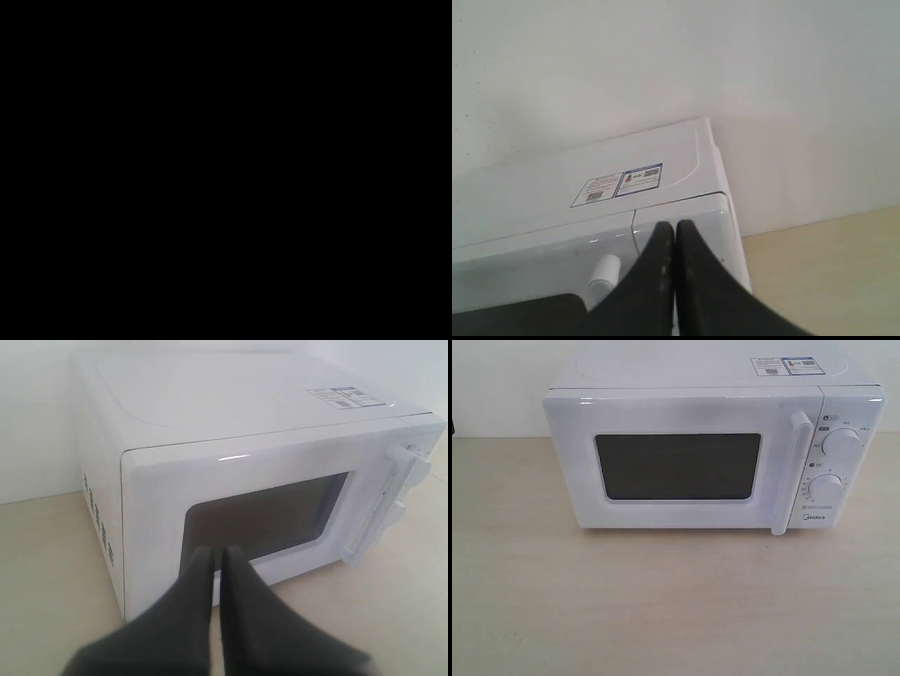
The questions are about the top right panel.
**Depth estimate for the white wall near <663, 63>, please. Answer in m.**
About 0.542 metres.

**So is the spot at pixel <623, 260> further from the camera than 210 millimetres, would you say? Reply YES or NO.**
YES.

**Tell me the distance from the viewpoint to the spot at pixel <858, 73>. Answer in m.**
About 0.542 metres.

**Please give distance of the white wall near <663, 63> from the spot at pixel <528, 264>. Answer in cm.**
About 35.7 centimetres.

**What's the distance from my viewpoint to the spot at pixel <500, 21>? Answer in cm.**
About 52.6 centimetres.

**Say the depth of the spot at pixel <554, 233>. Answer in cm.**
About 31.1 centimetres.

